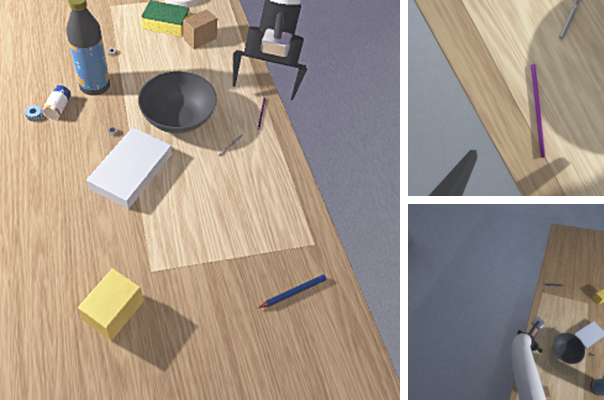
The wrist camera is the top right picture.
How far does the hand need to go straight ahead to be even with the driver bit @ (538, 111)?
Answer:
3.0 centimeters or so.
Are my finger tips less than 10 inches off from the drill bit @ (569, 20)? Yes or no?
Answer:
Yes
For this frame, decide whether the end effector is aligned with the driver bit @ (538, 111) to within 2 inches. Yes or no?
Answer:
Yes
